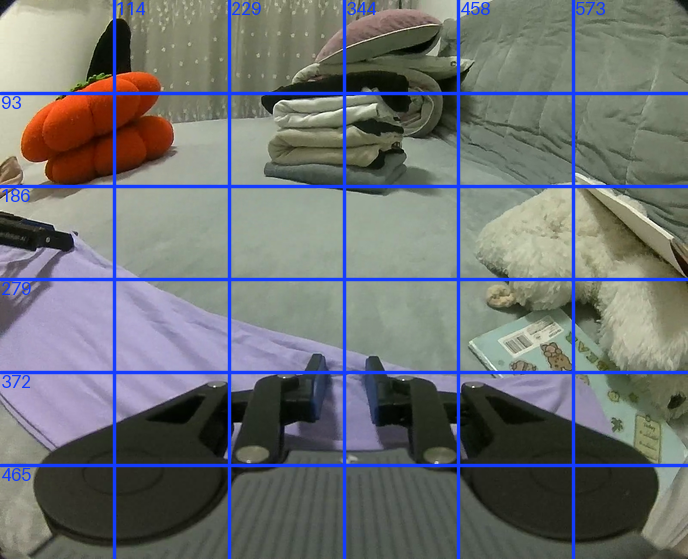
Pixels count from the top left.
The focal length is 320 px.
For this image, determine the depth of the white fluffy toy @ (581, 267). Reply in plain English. In this image, the depth of the white fluffy toy @ (581, 267) is roughly 203 mm.
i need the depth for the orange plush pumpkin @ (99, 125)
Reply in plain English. Looking through the camera, the orange plush pumpkin @ (99, 125) is about 424 mm away.
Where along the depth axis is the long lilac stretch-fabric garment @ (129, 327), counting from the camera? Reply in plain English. The distance between the lens and the long lilac stretch-fabric garment @ (129, 327) is 170 mm.
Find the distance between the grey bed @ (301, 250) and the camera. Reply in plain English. The grey bed @ (301, 250) is at a depth of 274 mm.
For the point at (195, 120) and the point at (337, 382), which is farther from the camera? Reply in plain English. Measured from the camera, the farther of the point at (195, 120) and the point at (337, 382) is the point at (195, 120).
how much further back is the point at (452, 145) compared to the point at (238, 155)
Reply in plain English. Depth-wise, the point at (452, 145) exceeds the point at (238, 155) by 197 mm.
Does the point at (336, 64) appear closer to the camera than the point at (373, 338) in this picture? No
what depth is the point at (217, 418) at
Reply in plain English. The distance from the camera to the point at (217, 418) is 73 mm.
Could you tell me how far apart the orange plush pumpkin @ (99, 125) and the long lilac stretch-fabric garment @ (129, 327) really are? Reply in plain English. Measured point to point, the orange plush pumpkin @ (99, 125) and the long lilac stretch-fabric garment @ (129, 327) are 549 mm apart.
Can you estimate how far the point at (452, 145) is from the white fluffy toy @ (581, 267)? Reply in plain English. Measured in 3D, the distance from the white fluffy toy @ (581, 267) to the point at (452, 145) is 702 mm.
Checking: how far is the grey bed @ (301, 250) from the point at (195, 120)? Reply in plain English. Measured point to point, the grey bed @ (301, 250) and the point at (195, 120) are 2444 mm apart.
